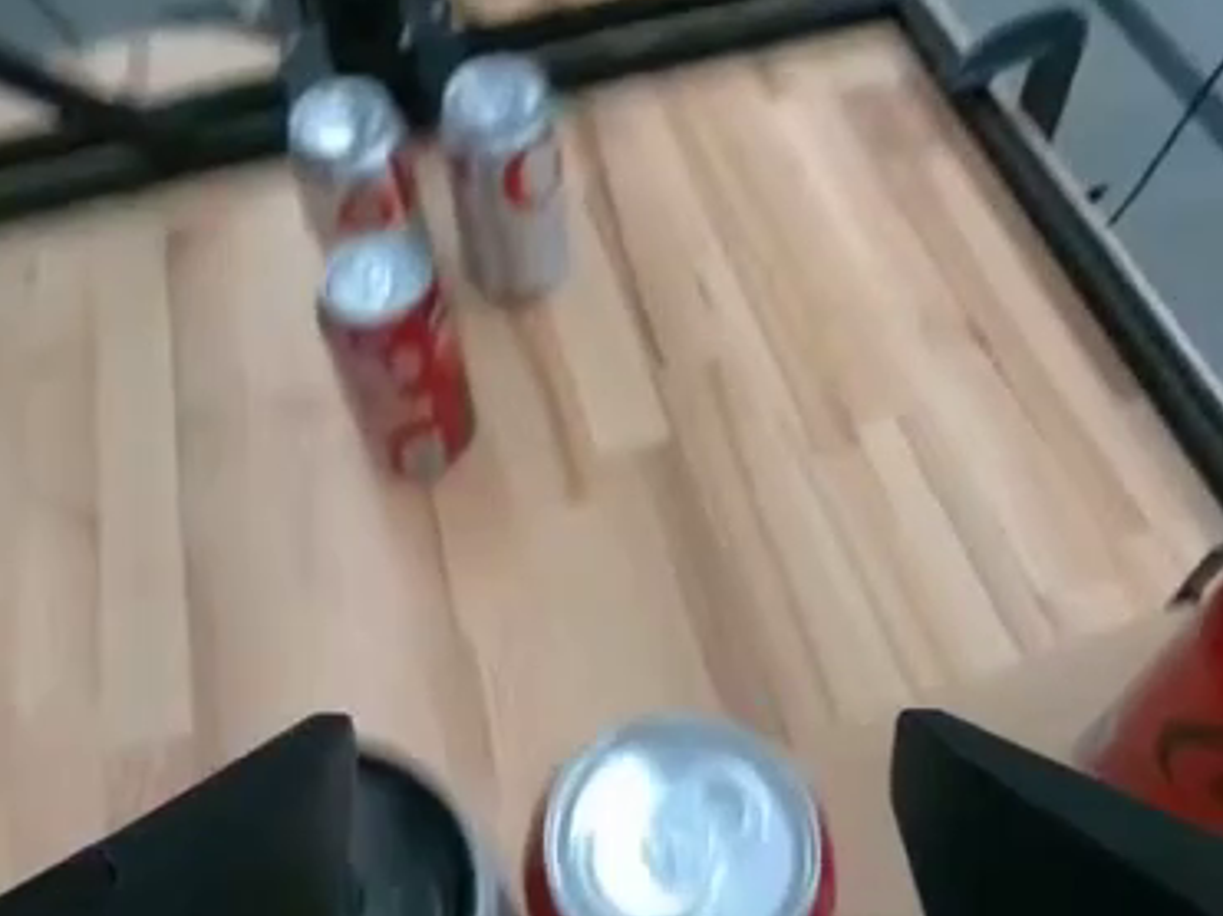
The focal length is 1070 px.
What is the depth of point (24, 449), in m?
0.62
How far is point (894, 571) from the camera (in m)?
0.53
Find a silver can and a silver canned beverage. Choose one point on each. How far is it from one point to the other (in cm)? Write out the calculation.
Silver can: at (357, 186), depth ≈ 56.2 cm
Silver canned beverage: at (496, 103), depth ≈ 55.5 cm
Gap in the image plane ≈ 8.4 cm
Depth gap = 56.2 - 55.5 = 0.7 cm
Straight-line distance = sqrt(gap in the image plane^2 + depth gap^2) = sqrt(8.4^2 + 0.7^2) = 8.4 cm
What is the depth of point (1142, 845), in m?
0.07
